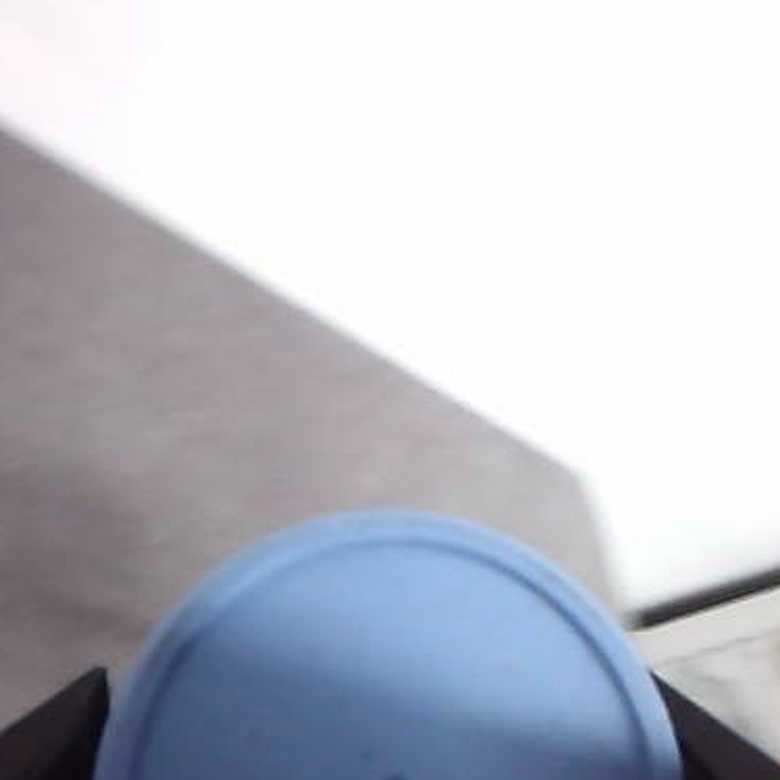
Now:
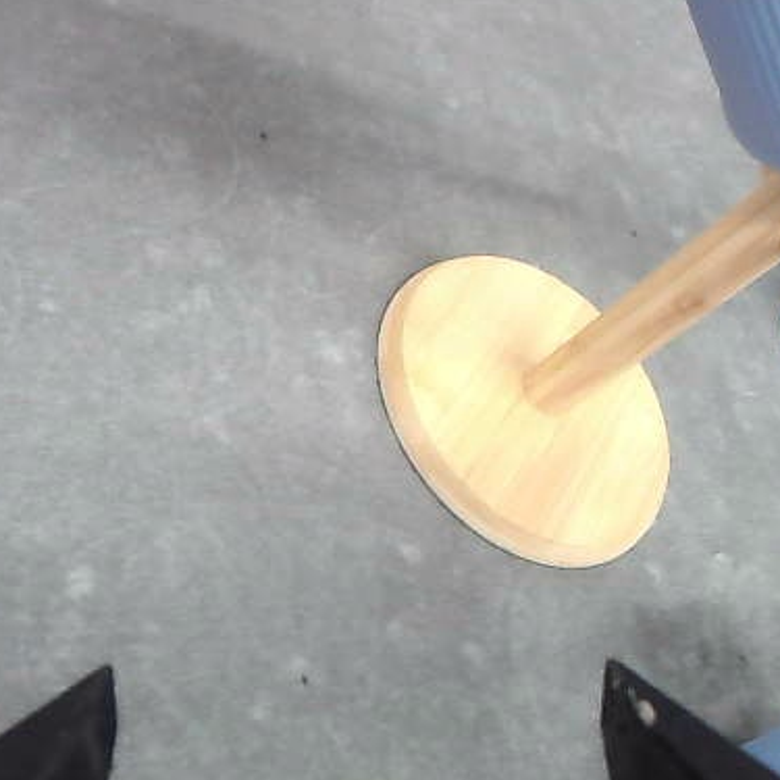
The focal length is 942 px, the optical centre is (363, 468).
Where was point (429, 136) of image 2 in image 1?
[118, 587]
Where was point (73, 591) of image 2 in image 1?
out of view
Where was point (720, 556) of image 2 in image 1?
out of view
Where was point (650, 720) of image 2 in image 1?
on the gripper
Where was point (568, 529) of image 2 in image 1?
out of view
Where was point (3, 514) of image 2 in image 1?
out of view
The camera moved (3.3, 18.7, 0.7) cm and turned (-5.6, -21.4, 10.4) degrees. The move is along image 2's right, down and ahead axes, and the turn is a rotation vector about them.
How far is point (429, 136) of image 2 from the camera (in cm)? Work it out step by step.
Same point in image 1: (118, 587)
Lens distortion: small
Without the rotation = (118, 587) rotated by (5.6, 21.4, -10.4) degrees = (491, 501)
Shift in y = 501 − 136 = 365 px
Pixels from centre = 501 − 468 = 33 px
Depth = (focal length × move down − pixels from centre × move ahead) / shift = (942 × 18.7 − 33 × 0.7) / 365 = (17615.4 − 23.1) / 365 = 17592.3 / 365 = 48.2 cm
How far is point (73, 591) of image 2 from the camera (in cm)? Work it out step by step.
Same point in image 1: out of view, so can't triangulate
Depth ≈ 29.3 cm
